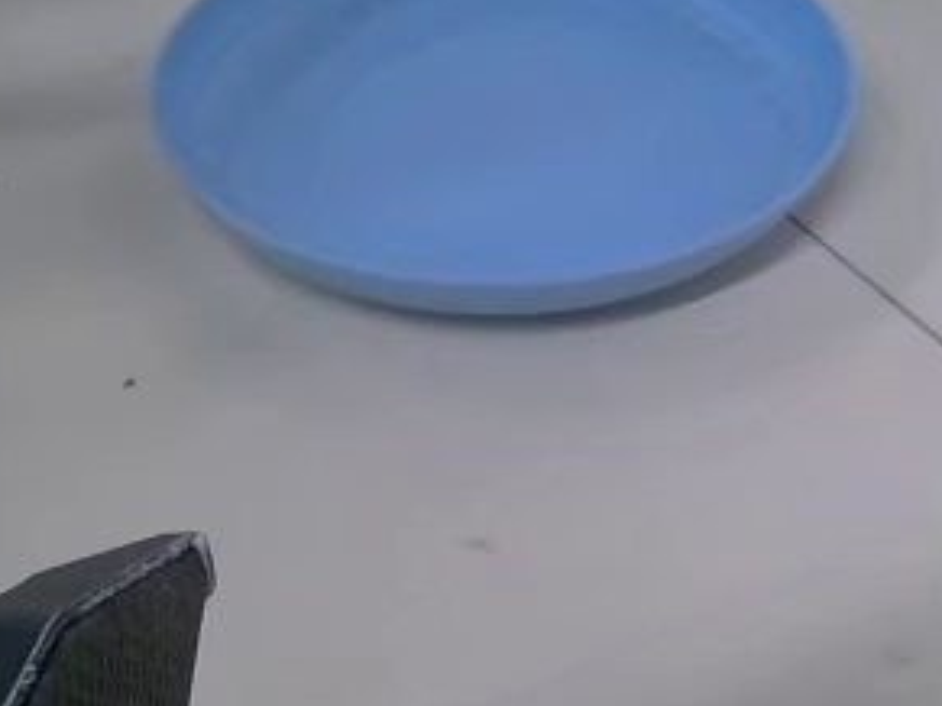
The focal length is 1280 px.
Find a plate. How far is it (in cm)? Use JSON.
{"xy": [503, 98], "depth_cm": 38.8}
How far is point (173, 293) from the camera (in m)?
0.326
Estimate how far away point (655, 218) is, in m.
0.343
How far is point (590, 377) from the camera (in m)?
0.307
